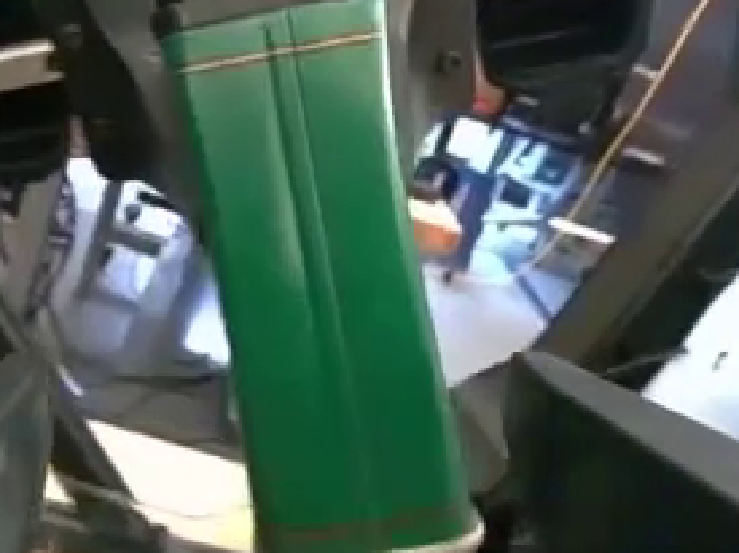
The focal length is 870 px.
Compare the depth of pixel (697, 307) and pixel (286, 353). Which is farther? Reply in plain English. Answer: Pixel (697, 307) sits farther back.
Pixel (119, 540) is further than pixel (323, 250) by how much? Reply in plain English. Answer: About 25.6 cm further away.
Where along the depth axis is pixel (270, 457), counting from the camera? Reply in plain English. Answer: That's 12.6 cm.
